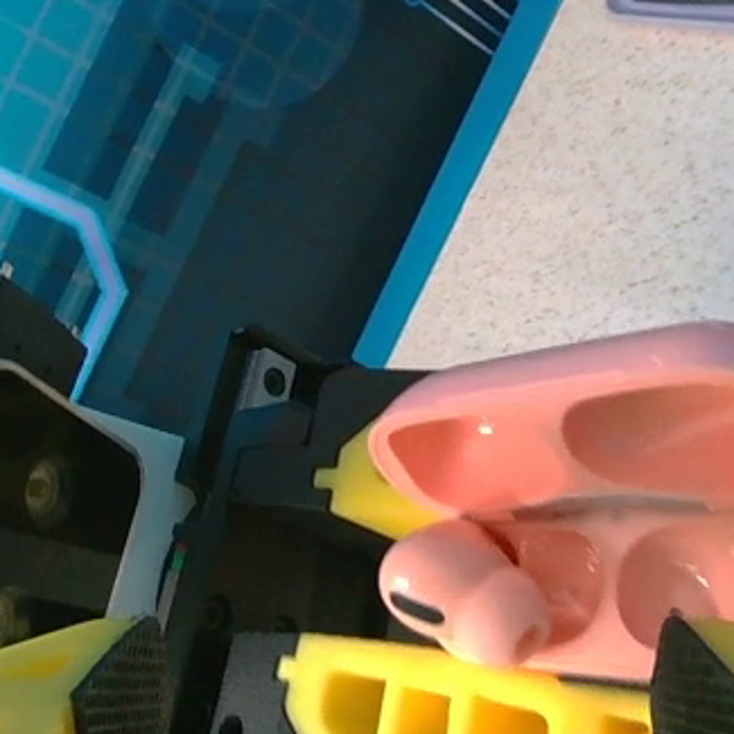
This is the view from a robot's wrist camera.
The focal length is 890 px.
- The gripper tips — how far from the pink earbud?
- 18 millimetres.
